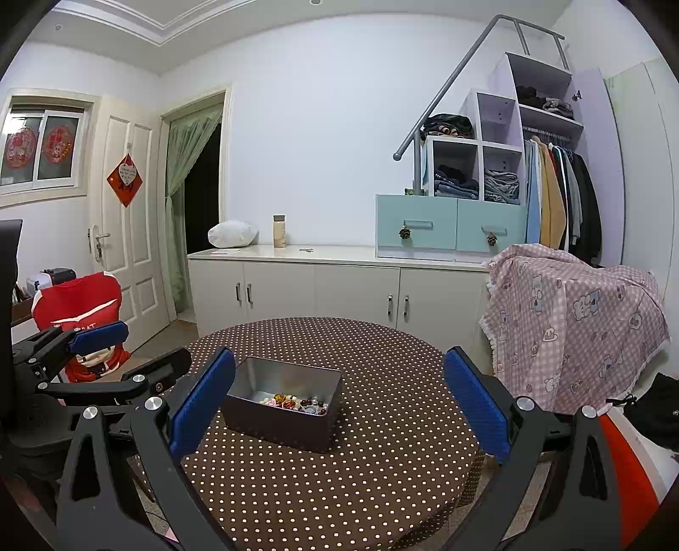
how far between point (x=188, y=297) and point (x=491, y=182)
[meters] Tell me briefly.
In the real scene, point (x=188, y=297) and point (x=491, y=182) are separated by 2.662 m, point to point.
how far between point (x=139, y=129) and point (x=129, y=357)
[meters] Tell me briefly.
In the real scene, point (x=139, y=129) and point (x=129, y=357) are separated by 1.791 m, point to point.
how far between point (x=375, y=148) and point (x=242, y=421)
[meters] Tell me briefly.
In the real scene, point (x=375, y=148) and point (x=242, y=421) are separated by 1.493 m, point to point.
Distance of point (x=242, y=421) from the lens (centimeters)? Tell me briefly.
In this image, the depth of point (x=242, y=421) is roughly 26.7 cm.
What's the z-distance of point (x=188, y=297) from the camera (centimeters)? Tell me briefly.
In this image, the depth of point (x=188, y=297) is roughly 232.6 cm.
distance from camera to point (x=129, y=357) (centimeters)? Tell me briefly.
The depth of point (x=129, y=357) is 81.2 cm.
